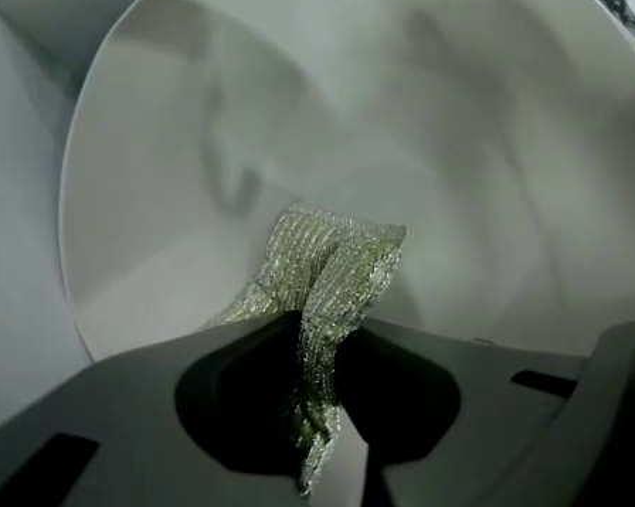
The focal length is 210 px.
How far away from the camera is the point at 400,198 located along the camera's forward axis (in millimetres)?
107

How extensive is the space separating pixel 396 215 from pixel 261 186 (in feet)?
0.236

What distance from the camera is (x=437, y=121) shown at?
0.313ft

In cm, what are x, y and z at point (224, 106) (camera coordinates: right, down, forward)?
(-4.8, -7.4, 8.8)

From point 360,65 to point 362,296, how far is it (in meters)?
0.117

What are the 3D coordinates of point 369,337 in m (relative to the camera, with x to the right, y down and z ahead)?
(0.019, 0.032, 0.081)

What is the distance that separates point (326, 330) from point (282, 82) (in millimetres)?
122

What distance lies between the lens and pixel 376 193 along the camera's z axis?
10.6 centimetres

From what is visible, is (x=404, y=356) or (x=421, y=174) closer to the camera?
(x=404, y=356)

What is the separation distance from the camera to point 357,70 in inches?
3.40

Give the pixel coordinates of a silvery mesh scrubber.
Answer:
(335, 268)

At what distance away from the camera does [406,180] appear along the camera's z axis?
105 millimetres

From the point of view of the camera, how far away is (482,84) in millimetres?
86

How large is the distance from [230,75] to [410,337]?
0.490 ft

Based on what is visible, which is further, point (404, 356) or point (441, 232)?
point (441, 232)

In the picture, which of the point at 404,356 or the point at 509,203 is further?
the point at 509,203

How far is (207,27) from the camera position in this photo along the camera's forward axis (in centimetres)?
6.8

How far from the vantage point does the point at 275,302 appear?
11.2cm
